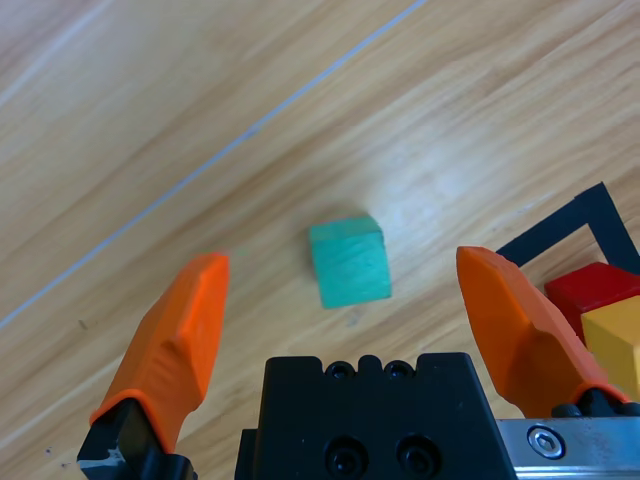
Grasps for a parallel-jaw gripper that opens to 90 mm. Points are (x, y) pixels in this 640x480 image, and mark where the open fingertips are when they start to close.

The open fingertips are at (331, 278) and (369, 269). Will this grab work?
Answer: No

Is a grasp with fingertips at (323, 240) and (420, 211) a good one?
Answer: No

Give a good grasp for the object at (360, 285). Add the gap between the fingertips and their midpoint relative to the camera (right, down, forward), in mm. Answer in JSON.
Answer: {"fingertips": [[298, 263], [396, 244]], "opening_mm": 62, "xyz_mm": [18, 7, 246]}

